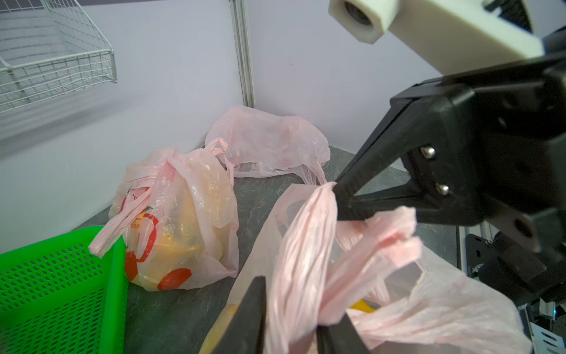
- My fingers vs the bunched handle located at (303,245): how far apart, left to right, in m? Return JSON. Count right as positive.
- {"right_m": 0.007}
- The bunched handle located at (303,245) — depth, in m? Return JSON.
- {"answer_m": 0.077}
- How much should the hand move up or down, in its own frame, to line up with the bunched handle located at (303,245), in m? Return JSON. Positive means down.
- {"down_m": -0.030}
